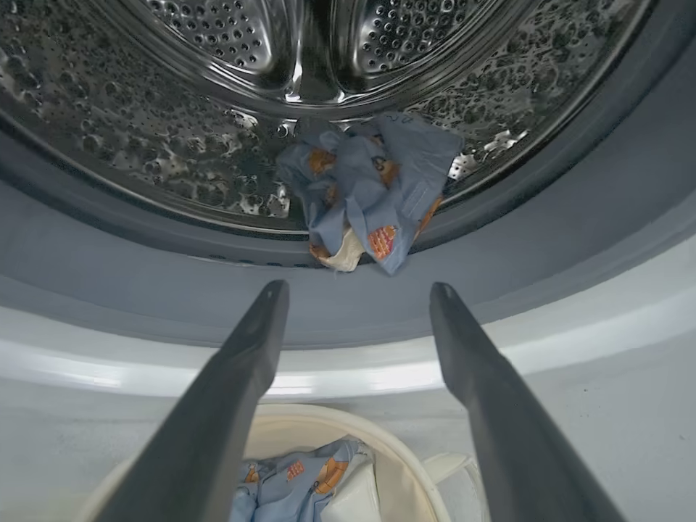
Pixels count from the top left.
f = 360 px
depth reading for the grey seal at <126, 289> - 8.2 in
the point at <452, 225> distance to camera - 8.9 in
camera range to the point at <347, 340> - 9.0 in
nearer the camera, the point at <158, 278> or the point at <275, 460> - the point at <158, 278>
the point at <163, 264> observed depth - 8.6 in
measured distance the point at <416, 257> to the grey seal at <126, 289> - 6.9 in
